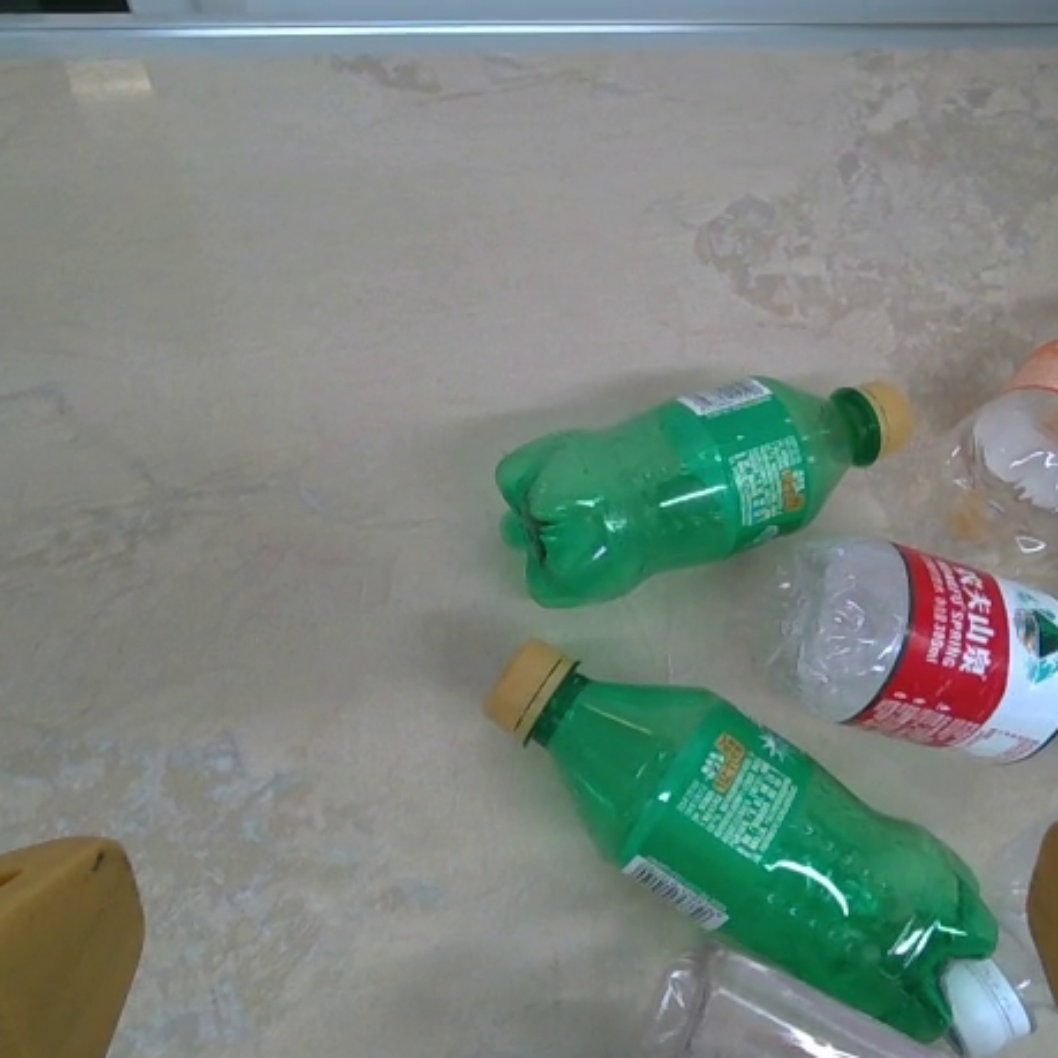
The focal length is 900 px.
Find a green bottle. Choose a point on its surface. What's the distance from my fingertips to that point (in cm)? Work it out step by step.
Where the fingertips would meet: pixel (574, 866), depth ≈ 9.4 cm
Green bottle: pixel (761, 833), depth ≈ 25.1 cm
Ahead = object depth - fingertip depth = 25.1 - 9.4 = 15.7 cm
Right of the fingertips ≈ 5.4 cm
Down from the fingertips ≈ 4.8 cm
Distance = sqrt(ahead^2 + right^2 + down^2) = sqrt(15.7^2 + 5.4^2 + 4.8^2) = 17.3 cm
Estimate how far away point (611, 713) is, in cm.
27.5
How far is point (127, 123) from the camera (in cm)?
41.3
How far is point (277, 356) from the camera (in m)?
0.367
